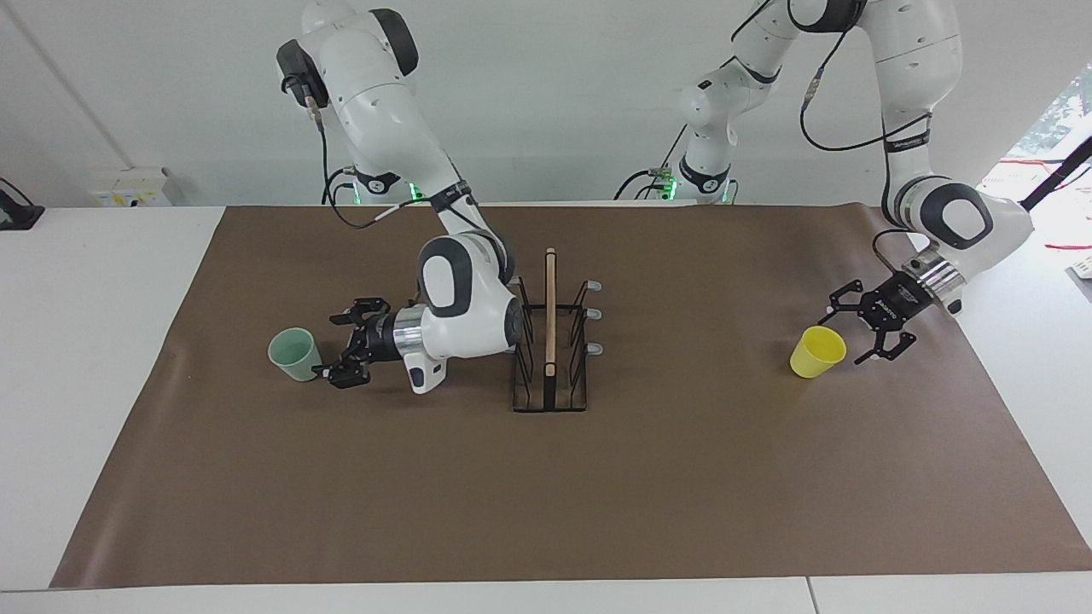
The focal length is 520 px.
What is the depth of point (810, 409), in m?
0.949
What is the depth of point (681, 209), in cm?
124.9
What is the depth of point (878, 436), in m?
0.927
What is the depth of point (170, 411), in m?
0.923
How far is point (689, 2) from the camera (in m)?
1.484
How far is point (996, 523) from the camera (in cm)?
84.8
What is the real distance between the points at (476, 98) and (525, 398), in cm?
113.7
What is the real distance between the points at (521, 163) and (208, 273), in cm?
112.9
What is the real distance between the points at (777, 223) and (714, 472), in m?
0.638
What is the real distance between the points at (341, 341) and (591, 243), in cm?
56.7
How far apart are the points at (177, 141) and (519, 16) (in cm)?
122.8
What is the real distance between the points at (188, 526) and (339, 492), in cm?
22.9
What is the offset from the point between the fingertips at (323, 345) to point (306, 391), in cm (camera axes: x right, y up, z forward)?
-7.6, -9.2, 10.6
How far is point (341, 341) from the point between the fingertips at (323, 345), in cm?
16.9
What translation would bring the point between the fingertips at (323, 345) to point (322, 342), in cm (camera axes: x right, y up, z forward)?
-7.3, -0.5, 16.3
